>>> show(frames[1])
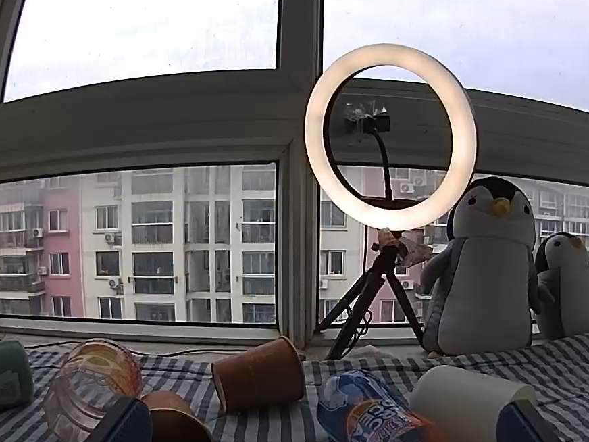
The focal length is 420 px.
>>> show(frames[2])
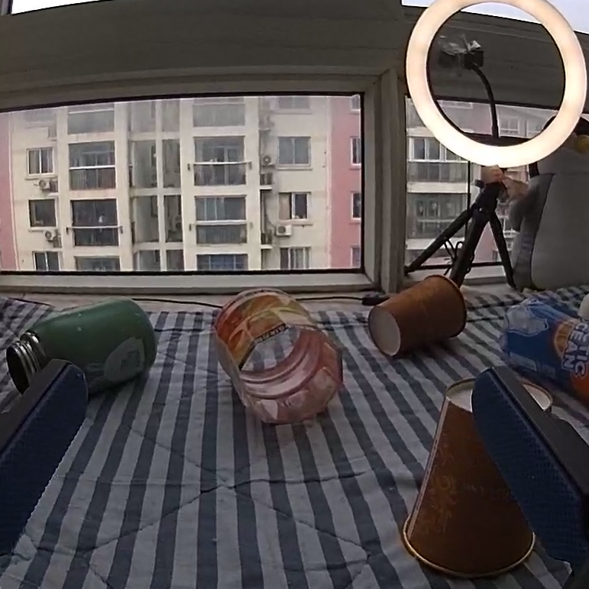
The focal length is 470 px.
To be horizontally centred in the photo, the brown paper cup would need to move left.
